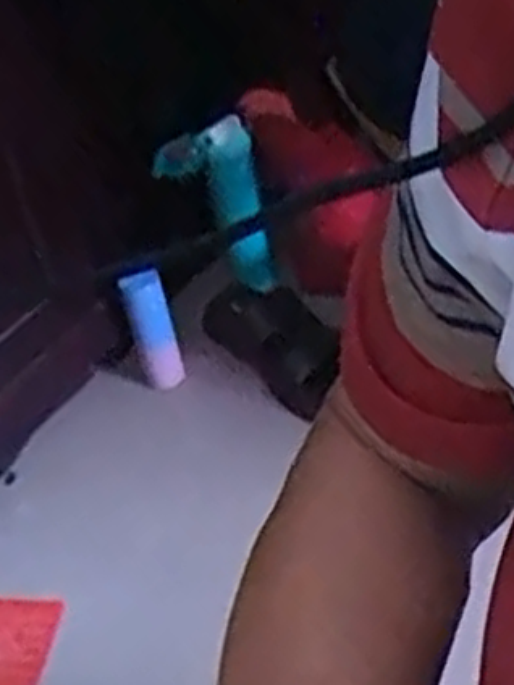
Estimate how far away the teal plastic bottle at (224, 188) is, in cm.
133.8
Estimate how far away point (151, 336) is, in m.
1.251
